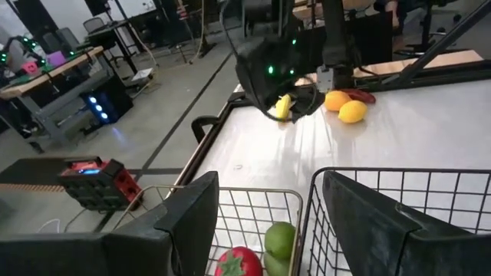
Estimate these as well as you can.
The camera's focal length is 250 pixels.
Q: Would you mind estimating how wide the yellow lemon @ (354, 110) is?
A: 2.3in.
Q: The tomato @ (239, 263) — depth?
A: 13.2in.
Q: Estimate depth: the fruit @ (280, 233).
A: 13.6in.
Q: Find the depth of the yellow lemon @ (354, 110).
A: 23.3in.
